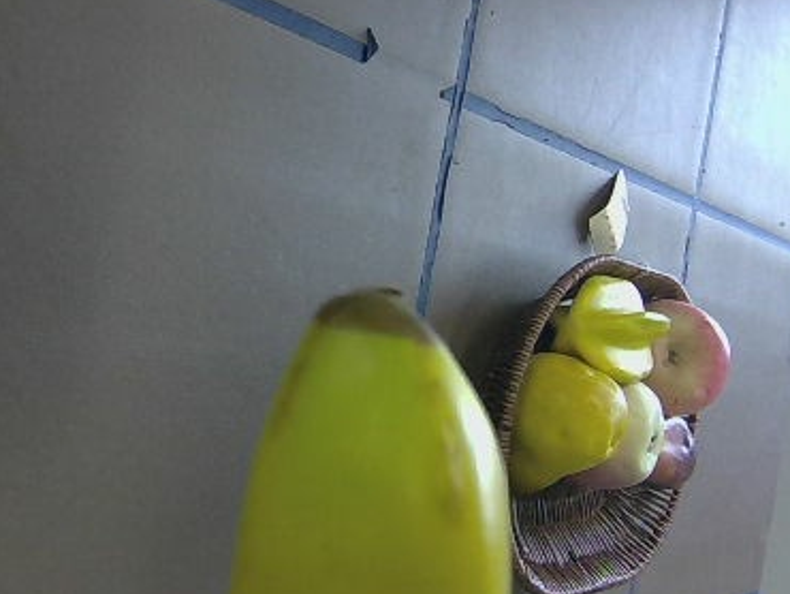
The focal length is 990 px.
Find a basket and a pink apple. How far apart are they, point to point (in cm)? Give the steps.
Basket: at (579, 543), depth ≈ 70.7 cm
Pink apple: at (688, 372), depth ≈ 70.5 cm
Gap in the image plane ≈ 14.4 cm
Depth gap = 70.7 - 70.5 = 0.2 cm
Distance = √(gap in the image plane² + depth gap²) = √(14.4² + 0.2²) = 14.4 cm
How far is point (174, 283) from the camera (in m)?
0.436
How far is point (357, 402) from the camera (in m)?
0.133
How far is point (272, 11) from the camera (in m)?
0.462
